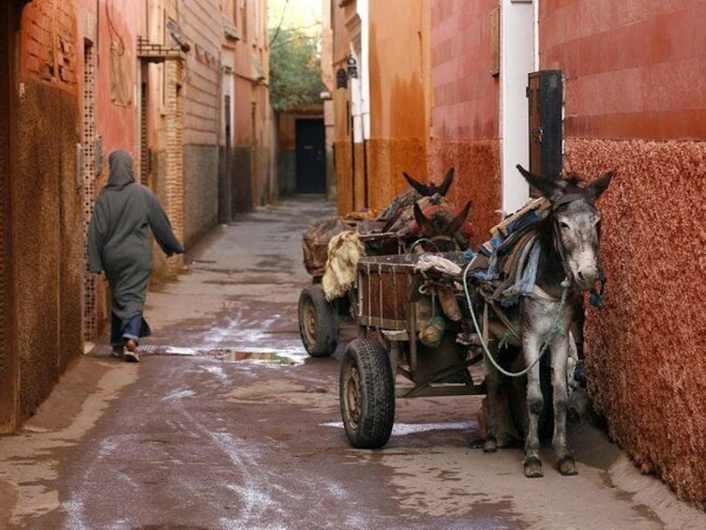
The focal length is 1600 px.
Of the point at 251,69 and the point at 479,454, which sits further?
the point at 251,69

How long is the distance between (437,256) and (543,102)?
5.30 feet

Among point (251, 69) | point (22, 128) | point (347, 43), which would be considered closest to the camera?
point (22, 128)

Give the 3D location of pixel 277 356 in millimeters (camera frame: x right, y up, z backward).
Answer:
(-656, -803, -13948)

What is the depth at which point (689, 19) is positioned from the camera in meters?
7.19

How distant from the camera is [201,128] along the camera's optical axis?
97.2ft

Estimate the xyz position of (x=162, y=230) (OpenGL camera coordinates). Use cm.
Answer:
(-165, 30, -1384)

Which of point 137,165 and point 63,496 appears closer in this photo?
point 63,496

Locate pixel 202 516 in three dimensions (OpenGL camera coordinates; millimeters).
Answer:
(-709, -1187, -7542)

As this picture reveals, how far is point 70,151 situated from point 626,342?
5370 millimetres

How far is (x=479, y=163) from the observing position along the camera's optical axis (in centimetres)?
1408

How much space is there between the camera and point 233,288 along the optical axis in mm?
20240

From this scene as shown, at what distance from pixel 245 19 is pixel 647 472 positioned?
35173mm

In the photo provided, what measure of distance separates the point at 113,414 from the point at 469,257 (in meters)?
2.95

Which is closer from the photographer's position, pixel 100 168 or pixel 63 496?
pixel 63 496

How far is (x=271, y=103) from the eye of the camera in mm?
51979

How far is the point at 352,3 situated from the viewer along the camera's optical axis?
996 inches

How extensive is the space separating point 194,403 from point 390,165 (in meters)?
9.31

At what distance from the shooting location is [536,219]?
8332 millimetres

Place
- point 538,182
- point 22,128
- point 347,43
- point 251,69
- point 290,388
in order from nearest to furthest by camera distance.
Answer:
point 538,182, point 22,128, point 290,388, point 347,43, point 251,69

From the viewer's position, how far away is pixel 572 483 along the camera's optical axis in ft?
26.7

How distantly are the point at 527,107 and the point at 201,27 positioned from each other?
17884 mm

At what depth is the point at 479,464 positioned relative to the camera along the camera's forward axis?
28.7 feet
